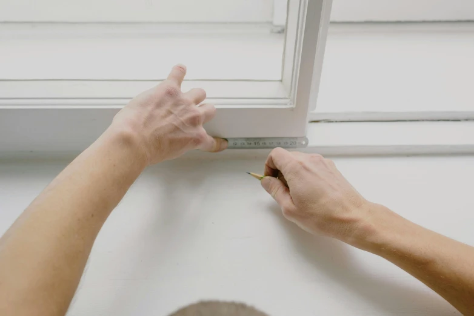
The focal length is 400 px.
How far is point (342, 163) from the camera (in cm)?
56.5
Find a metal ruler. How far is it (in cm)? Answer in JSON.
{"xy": [267, 143], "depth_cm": 55.6}
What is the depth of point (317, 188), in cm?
44.8
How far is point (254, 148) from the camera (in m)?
0.561
